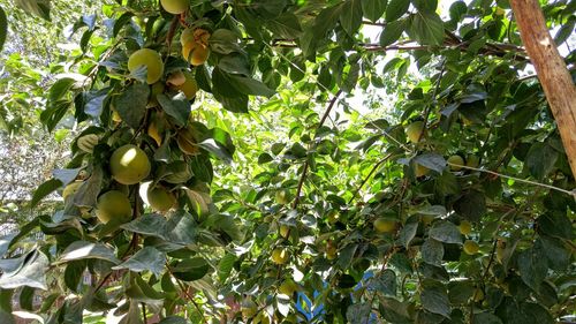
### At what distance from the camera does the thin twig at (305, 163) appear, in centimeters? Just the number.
221.7

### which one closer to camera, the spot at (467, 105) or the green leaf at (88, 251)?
green leaf at (88, 251)

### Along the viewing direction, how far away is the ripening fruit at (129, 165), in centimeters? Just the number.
114.2

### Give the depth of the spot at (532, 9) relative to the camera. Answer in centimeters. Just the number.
123.9

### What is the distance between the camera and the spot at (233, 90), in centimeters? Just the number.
132.6

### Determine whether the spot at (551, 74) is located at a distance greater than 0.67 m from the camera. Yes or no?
yes

